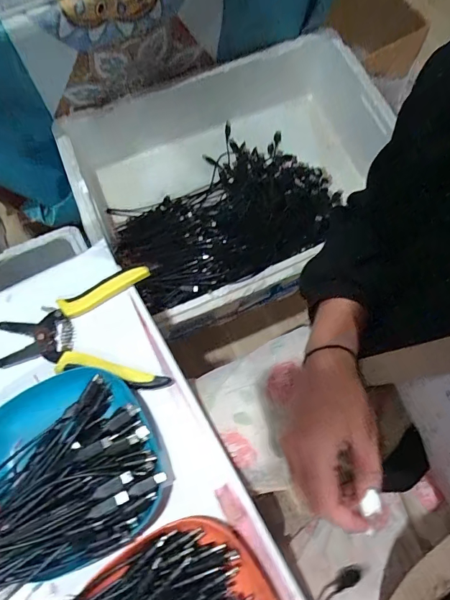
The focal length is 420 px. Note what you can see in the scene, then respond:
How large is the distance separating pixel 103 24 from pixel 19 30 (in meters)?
0.129

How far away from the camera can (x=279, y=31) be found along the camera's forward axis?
0.780 m

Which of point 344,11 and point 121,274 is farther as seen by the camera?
point 344,11

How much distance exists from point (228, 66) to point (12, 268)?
55.9cm

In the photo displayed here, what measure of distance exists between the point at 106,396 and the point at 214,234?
0.401 metres

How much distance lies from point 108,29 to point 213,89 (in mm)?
258

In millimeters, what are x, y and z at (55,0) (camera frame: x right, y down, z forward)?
(-216, -382, 534)

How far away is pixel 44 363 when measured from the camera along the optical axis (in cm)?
38.2

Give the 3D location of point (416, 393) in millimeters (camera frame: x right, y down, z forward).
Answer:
(139, 68, 305)

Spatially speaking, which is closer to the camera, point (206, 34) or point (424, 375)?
point (424, 375)

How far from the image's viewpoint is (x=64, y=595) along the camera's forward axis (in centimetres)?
31.8

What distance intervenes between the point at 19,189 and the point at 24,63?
0.225 metres

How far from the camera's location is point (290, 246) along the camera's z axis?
0.772 meters

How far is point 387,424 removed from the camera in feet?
1.327

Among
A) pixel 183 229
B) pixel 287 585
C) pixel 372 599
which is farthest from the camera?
pixel 183 229

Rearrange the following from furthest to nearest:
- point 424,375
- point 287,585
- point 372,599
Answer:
1. point 372,599
2. point 287,585
3. point 424,375

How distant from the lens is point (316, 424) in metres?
0.316

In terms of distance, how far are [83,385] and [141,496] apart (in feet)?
0.341

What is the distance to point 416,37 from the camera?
93.9cm

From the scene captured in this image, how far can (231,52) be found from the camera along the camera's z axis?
2.586 ft

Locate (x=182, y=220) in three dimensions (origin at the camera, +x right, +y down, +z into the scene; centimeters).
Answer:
(-7.0, -13.2, 69.9)

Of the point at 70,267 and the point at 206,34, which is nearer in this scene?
the point at 70,267

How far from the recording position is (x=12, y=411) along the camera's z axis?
34.2 cm
